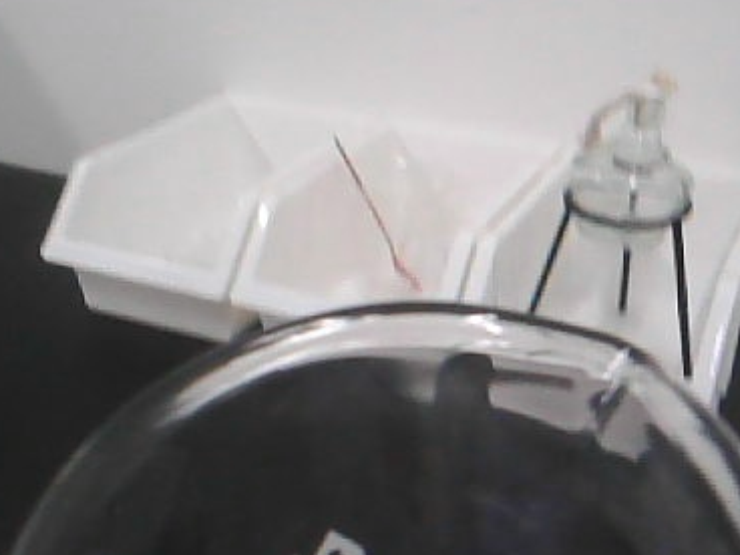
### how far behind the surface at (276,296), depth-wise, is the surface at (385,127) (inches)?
5.9 inches

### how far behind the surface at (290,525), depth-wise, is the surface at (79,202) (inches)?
24.4 inches

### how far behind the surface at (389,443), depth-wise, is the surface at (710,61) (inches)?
22.2 inches

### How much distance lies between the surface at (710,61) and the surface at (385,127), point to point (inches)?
10.2 inches

